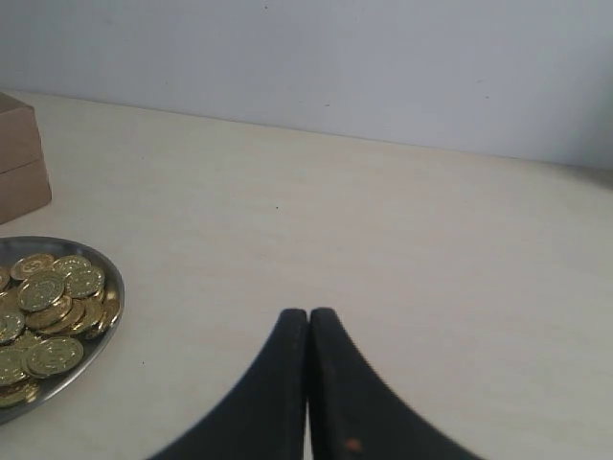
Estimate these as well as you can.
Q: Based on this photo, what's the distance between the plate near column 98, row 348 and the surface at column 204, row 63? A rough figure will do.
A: 464 mm
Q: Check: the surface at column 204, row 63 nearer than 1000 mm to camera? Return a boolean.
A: True
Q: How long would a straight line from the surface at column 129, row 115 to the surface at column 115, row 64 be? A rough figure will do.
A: 78 mm
